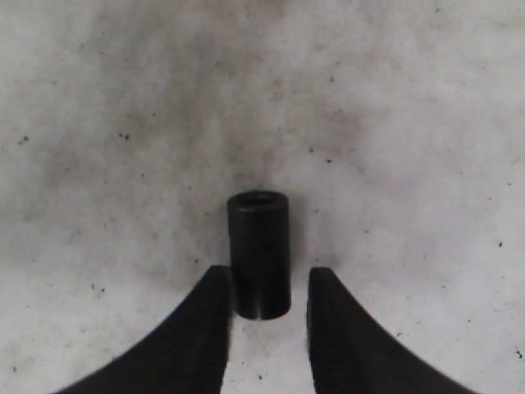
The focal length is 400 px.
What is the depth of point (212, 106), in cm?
11.4
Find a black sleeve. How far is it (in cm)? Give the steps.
Position in the image: (260, 255)
Endpoints: (258, 190), (260, 319)
Apparent size = √((260 − 258)² + (319 − 190)²) = 129 px
True size ≈ 3.7 cm
Depth = focal length × true size ÷ apparent size = 400 × 3.7 ÷ 129 = 11.5 cm
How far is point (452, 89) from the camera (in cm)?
12.3
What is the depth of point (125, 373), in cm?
6.5
